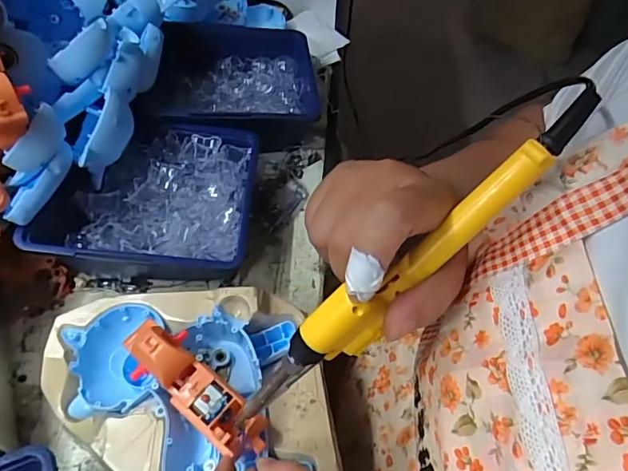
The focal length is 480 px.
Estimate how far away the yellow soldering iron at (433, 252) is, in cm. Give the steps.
Opposite edges: (582, 77), (238, 426)
Actual size across the line of sight ≈ 24.3 cm
Size in the image = √((582 − 238)² + (426 − 77)²) = 490 px
Distance from the camera = focal length × actual size ÷ size in the image = 480 × 24.3 ÷ 490 = 23.8 cm
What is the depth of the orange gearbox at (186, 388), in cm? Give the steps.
Opposite edges: (131, 334), (265, 447)
Actual size across the line of sight ≈ 10.5 cm
Size in the image = √((265 − 131)² + (447 − 334)²) = 175 px
Distance from the camera = focal length × actual size ÷ size in the image = 480 × 10.5 ÷ 175 = 28.8 cm
